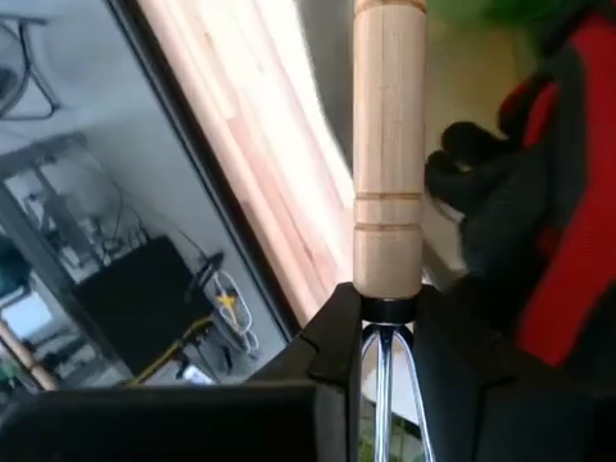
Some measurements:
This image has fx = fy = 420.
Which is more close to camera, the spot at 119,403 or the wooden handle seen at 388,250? Closer: the spot at 119,403
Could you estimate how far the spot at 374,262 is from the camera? Around 9.2 centimeters.
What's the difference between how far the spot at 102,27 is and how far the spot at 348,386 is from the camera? The gap is 185.1 centimeters.
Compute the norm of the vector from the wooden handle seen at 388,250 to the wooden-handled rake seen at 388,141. Roughly 2.4 centimeters.
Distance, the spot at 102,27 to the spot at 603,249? Around 225.4 centimeters.
